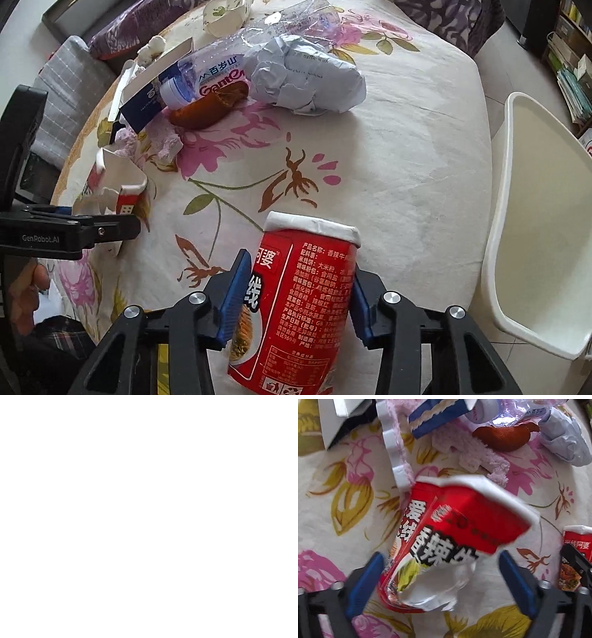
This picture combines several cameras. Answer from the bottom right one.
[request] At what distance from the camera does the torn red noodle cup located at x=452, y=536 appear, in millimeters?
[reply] 86 mm
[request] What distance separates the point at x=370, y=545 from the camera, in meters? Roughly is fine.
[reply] 0.13 m
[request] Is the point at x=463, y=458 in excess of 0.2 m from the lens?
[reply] no
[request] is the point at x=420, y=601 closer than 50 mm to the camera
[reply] no
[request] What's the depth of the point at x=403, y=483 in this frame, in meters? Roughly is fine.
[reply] 0.12 m
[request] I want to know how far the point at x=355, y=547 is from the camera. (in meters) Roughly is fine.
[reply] 0.12 m
